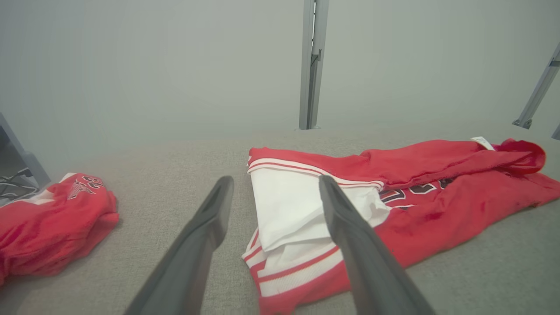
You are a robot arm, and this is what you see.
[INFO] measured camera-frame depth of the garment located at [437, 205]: 21cm
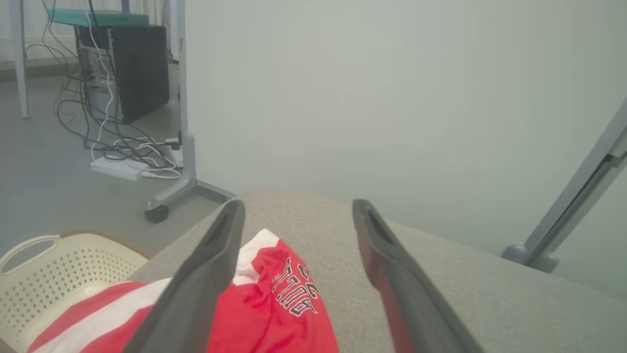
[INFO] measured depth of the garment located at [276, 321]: 18cm
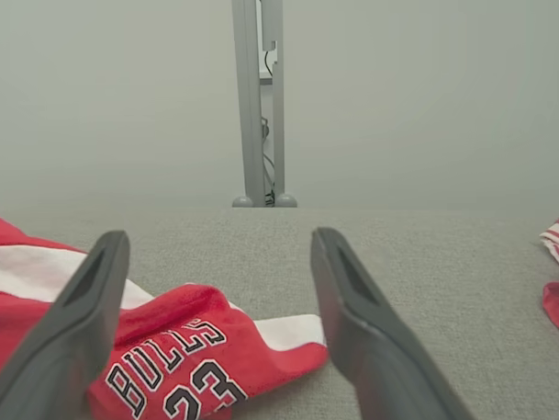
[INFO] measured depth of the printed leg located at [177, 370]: 21cm
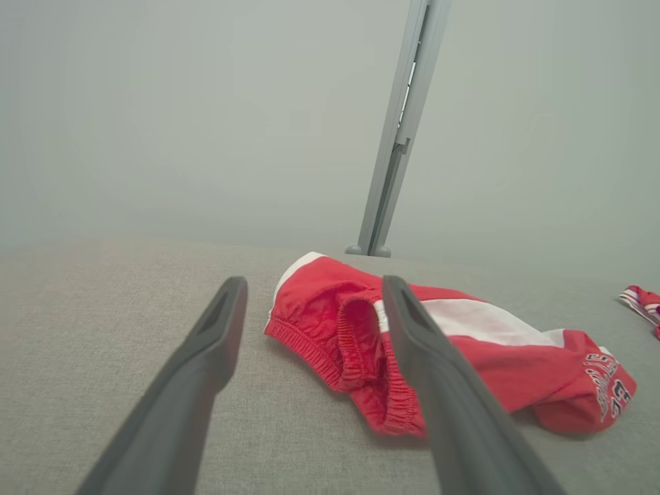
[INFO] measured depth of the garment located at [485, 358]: 23cm
